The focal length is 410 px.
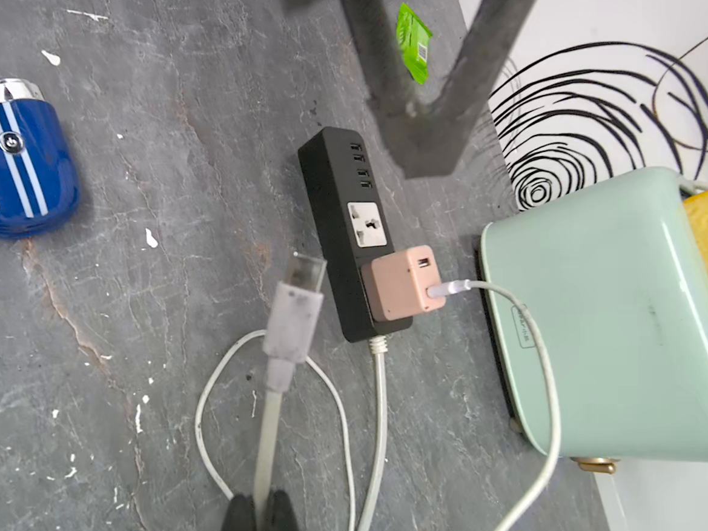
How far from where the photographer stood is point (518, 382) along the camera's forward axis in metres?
0.437

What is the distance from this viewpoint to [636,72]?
1.904ft

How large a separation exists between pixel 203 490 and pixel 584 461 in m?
0.383

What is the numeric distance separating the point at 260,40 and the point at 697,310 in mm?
388

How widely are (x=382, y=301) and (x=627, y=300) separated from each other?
214 millimetres

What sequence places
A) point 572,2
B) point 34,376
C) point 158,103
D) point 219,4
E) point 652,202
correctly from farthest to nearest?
point 572,2 > point 652,202 > point 219,4 > point 158,103 > point 34,376

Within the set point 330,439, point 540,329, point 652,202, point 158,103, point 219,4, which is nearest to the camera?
point 158,103

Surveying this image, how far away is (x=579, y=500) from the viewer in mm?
510

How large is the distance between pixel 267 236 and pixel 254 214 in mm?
18

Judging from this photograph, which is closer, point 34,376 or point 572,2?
point 34,376

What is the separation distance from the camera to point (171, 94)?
0.879ft

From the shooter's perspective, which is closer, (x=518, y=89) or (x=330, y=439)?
(x=330, y=439)

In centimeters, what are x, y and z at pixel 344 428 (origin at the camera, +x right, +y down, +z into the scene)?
(-0.9, 11.0, 29.5)

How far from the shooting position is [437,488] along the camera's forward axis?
35.1cm

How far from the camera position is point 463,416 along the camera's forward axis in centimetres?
40.1

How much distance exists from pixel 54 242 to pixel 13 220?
0.031 meters

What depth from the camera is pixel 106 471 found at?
0.178 metres

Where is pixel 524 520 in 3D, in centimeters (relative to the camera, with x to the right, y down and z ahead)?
(15.3, 22.5, 42.4)

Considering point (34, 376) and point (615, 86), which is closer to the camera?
point (34, 376)

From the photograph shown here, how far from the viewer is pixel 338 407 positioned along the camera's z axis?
0.975ft

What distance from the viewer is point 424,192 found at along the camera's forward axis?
0.465 metres

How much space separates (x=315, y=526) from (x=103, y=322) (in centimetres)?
18.0

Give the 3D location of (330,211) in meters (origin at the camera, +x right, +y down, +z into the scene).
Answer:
(-0.021, -0.039, 0.325)
